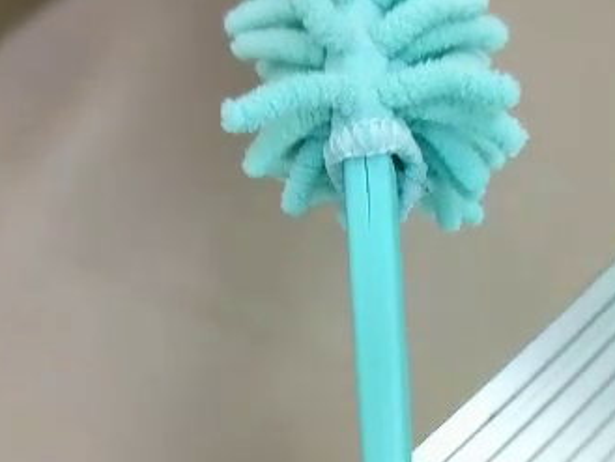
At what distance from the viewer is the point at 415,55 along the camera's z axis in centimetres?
12.4

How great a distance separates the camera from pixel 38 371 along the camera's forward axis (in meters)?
0.419

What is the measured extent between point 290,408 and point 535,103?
29.2 cm

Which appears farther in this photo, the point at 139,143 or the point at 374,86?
the point at 139,143

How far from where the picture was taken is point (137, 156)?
1.474 feet

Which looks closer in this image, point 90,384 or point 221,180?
point 90,384

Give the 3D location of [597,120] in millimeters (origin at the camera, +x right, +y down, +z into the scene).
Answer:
(229, -93, 506)

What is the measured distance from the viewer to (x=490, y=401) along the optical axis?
609 millimetres

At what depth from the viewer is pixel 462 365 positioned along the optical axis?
0.460m

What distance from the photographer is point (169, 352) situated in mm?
434

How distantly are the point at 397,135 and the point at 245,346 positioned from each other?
339mm

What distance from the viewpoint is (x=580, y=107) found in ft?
1.657

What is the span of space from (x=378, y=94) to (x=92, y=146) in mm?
364

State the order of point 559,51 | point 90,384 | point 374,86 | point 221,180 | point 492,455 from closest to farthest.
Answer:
point 374,86 < point 90,384 < point 221,180 < point 559,51 < point 492,455

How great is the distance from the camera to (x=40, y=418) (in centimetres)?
41.4

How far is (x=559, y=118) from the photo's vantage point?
50.0cm

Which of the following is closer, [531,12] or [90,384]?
[90,384]

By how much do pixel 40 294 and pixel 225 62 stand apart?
0.202 meters

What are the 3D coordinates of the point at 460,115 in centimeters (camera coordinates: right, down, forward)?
(2.9, -2.3, 12.7)

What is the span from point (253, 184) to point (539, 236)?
0.694ft

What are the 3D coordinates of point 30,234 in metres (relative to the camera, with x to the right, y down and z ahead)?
(-0.185, -0.001, 0.431)

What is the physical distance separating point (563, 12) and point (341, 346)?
327 millimetres

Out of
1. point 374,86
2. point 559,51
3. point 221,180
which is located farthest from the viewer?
point 559,51
